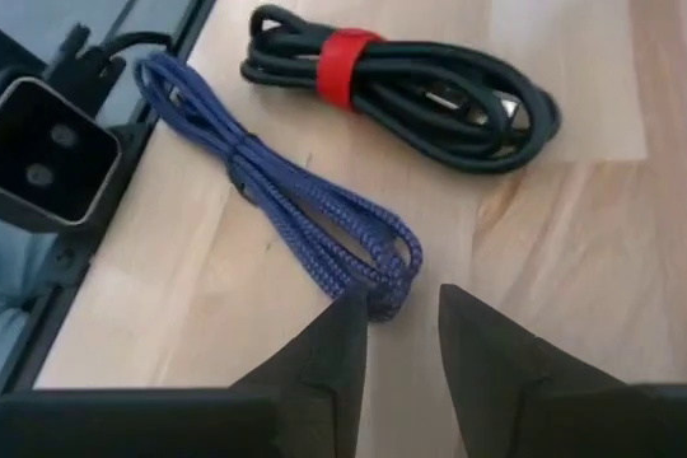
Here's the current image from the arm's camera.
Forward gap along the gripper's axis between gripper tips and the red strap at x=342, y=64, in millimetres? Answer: 48 mm
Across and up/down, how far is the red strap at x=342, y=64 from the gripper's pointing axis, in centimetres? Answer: Left by 2 cm, then up by 6 cm
